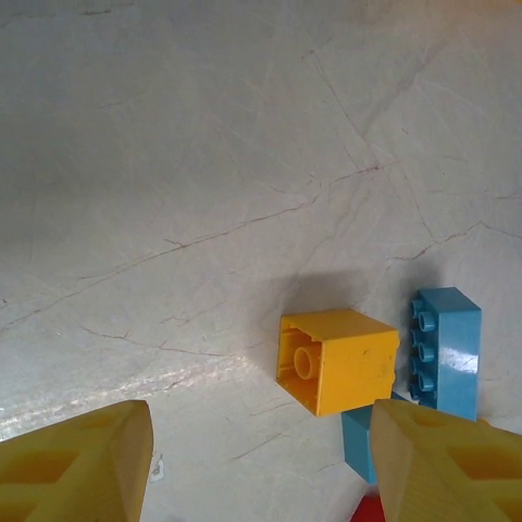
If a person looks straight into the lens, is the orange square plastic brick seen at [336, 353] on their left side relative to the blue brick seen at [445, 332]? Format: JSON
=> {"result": "no"}
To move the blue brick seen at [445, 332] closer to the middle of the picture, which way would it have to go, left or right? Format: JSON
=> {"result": "left"}
